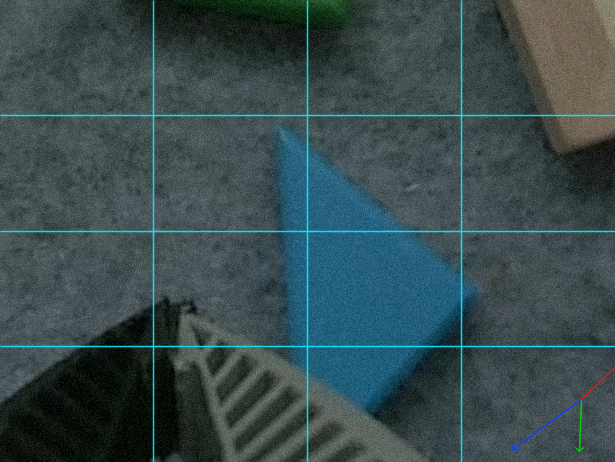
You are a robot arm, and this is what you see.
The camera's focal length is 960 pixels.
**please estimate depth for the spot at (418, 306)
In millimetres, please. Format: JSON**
{"value_mm": 127}

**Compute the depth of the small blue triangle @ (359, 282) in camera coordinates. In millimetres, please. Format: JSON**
{"value_mm": 128}

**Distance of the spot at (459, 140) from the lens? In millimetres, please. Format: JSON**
{"value_mm": 137}

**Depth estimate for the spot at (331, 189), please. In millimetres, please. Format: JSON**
{"value_mm": 129}

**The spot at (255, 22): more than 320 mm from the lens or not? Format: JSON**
{"value": false}

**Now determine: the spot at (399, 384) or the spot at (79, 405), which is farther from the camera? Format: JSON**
{"value": "spot at (399, 384)"}

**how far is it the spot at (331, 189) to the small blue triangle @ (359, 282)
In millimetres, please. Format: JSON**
{"value_mm": 13}

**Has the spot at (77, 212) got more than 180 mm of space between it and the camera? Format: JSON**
{"value": false}

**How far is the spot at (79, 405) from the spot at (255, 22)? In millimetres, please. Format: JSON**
{"value_mm": 64}

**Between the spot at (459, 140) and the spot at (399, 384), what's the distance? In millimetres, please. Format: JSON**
{"value_mm": 35}

